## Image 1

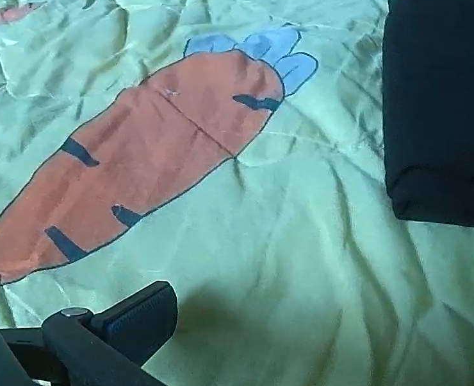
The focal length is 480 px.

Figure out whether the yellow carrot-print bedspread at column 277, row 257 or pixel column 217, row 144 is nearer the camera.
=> the yellow carrot-print bedspread at column 277, row 257
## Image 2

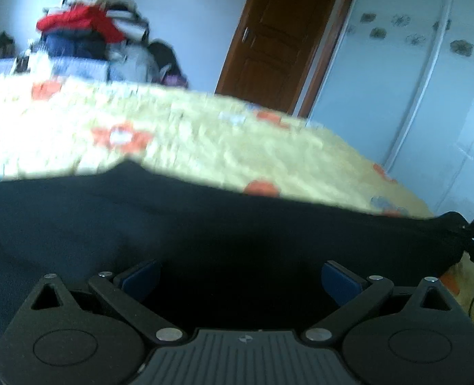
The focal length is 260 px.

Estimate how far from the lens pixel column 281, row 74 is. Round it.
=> around 2.47 meters
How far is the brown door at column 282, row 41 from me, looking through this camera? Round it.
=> around 2.26 meters
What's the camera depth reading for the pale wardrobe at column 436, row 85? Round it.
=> around 0.69 meters
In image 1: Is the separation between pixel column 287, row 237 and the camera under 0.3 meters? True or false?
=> true
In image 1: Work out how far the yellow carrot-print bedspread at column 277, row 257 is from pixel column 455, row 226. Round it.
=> around 0.07 meters
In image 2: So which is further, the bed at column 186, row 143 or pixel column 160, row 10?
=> pixel column 160, row 10
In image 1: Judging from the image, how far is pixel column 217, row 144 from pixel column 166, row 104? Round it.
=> around 0.05 meters
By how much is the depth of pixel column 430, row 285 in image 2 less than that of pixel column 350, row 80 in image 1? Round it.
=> 0.18 meters
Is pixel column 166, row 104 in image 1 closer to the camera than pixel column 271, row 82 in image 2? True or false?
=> true
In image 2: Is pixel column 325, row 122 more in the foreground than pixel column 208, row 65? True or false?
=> true
